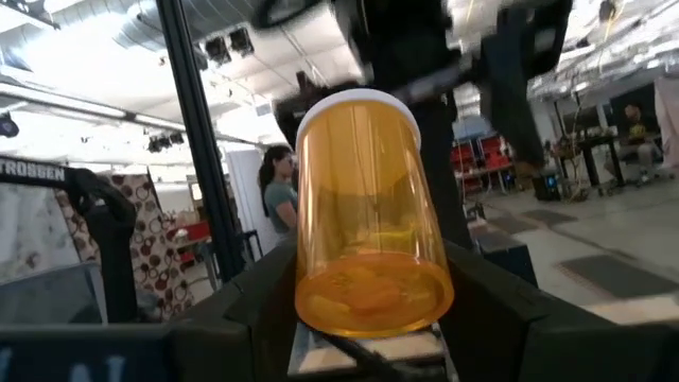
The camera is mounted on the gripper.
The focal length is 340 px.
> Estimate depth: the large orange bottle at (x=373, y=293). No need to be exact.
9 centimetres.
